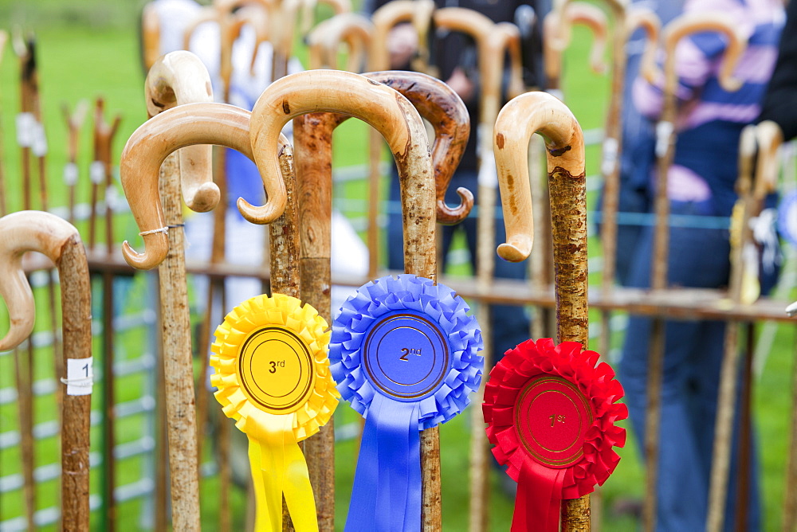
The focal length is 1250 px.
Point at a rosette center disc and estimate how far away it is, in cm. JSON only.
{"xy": [552, 420], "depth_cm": 90.9}
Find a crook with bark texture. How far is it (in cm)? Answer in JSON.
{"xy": [563, 220], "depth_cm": 93.3}
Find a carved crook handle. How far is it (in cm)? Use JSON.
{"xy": [343, 102], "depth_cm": 88.8}
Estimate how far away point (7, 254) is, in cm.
96.9
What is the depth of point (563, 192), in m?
0.93
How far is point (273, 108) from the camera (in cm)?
88.4
